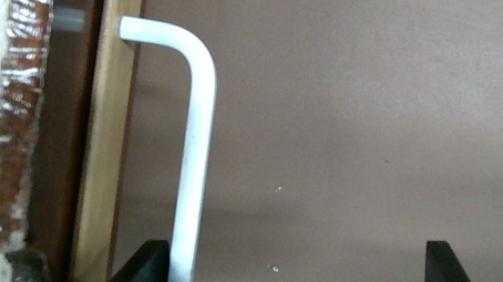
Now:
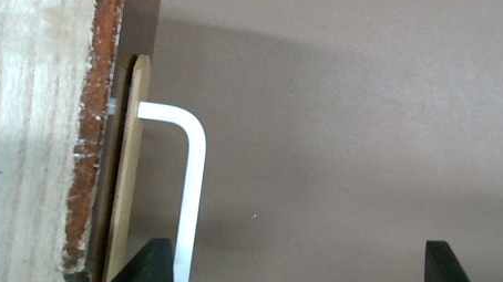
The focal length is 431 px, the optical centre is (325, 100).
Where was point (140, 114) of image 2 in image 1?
[123, 33]
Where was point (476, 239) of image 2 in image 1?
out of view
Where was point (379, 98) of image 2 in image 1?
[426, 55]
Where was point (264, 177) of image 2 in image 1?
[290, 144]
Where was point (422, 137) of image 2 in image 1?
[475, 101]
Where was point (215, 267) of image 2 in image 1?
[234, 244]
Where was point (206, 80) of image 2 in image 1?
[224, 29]
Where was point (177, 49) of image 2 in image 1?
out of view
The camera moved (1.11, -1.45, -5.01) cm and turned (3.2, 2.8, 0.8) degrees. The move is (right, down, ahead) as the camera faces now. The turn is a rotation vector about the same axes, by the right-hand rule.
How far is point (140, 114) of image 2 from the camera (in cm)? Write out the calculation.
Match in image 1: (123, 33)
Lens distortion: small
With the camera's turn undone = (123, 33) rotated by (-3.2, -2.8, -0.8) degrees = (97, 59)
Disparity in y = 59 - 114 = -55 px
Pixels from centre = 59 - 100 = -41 px
Depth = (focal length * move down - pixels from centre * move ahead) / disparity = (431 * (-1.45) - (-41) * (-5.01)) / (-55) = (-624.95 - 205.41) / (-55) = -830.36 / (-55) = 15.1 cm
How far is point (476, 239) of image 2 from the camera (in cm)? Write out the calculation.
Match in image 1: out of view, so can't triangulate
Depth ~ 36.5 cm
